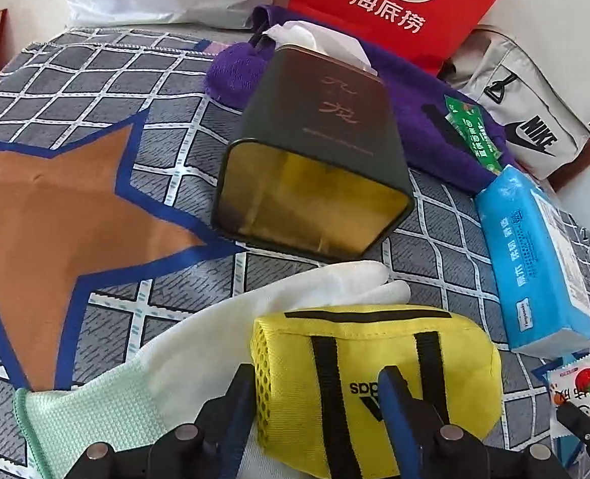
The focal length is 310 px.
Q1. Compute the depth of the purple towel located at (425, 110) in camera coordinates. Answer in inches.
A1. about 13.6 inches

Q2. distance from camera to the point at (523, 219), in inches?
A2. about 7.9 inches

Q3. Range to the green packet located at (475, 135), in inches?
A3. about 12.5 inches

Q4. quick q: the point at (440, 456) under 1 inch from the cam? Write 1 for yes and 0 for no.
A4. 0

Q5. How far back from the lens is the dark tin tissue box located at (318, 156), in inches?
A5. about 4.4 inches

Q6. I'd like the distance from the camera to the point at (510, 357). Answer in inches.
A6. about 6.9 inches

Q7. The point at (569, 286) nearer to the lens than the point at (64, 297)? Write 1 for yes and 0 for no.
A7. 0

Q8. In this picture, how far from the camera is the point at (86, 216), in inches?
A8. about 5.1 inches

